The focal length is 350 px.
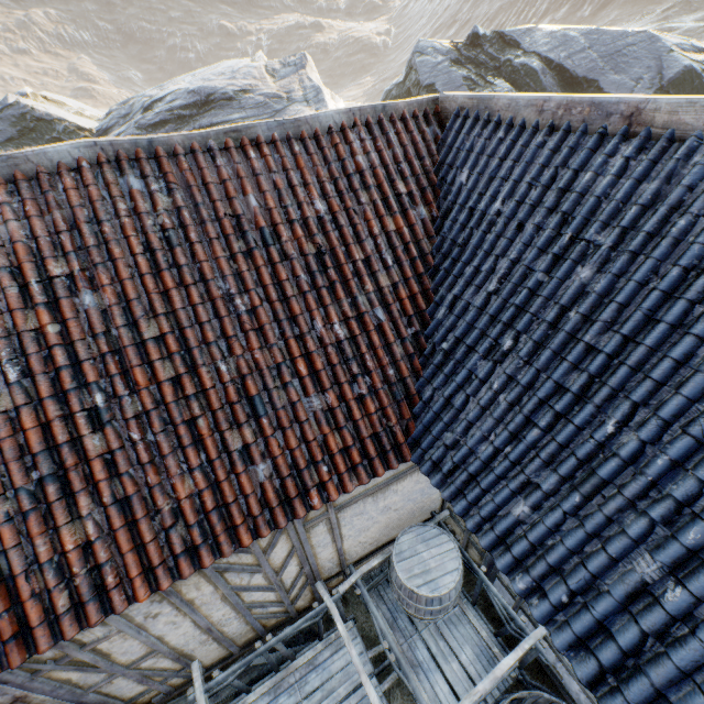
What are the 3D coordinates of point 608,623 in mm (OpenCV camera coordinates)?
(1814, 1915, 2486)

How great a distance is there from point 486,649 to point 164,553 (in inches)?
178

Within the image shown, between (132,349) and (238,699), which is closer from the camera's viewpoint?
(132,349)

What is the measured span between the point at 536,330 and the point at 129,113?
2465 centimetres

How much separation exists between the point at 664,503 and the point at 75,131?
26.7 m

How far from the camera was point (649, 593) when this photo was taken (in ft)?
7.80

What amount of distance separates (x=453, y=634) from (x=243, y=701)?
2940 mm

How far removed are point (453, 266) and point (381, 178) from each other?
1.49m

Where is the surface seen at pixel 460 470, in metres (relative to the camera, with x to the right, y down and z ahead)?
(1.10, 1.20, 3.57)

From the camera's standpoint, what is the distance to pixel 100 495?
124 inches

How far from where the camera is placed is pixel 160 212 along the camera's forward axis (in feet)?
12.2

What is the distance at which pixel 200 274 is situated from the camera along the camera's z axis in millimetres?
3750

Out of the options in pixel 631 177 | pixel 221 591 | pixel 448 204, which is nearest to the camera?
pixel 631 177

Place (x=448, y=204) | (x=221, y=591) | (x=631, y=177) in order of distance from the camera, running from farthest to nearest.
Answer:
(x=448, y=204)
(x=221, y=591)
(x=631, y=177)

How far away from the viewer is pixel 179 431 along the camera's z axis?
3395mm

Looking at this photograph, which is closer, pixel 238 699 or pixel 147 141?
pixel 147 141

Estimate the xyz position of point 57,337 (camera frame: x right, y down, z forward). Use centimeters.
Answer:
(-275, -14, 329)

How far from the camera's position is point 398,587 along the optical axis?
4.75 metres

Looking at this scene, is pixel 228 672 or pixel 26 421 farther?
pixel 228 672

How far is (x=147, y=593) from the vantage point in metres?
3.13

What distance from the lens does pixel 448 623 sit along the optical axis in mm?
5102

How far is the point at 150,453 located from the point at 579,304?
417cm

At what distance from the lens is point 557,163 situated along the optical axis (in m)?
3.54
